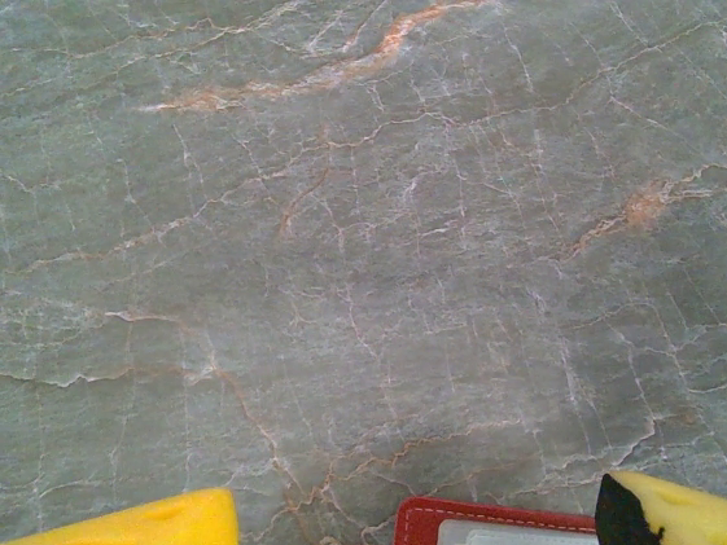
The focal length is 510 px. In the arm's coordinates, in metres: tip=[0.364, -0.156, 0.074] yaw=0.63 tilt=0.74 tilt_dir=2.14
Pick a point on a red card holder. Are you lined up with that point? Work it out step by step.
Red card holder: at (421, 514)
Where the gripper would land if it went straight down: (407, 484)
Error right in the picture ≈ 0.004 m
Error up in the picture ≈ -0.008 m
Picture right, in the arm's axes = (cos(yaw), sin(yaw)) = (cos(0.63), sin(0.63)) = (0.808, 0.589)
Picture up, in the arm's axes = (-sin(yaw), cos(yaw)) = (-0.589, 0.808)
Move = error right * picture right + error up * picture up = 0.004 * (0.808, 0.589) + (-0.008) * (-0.589, 0.808) = (0.008, -0.004) m
Goal = tip + move = (0.364, -0.156) + (0.008, -0.004) = (0.372, -0.160) m
Distance to move = sqrt(0.008^2 + (-0.004)^2) = 0.009 m
Lined up (within 0.02 m)? 0.009 < 0.02, so yes
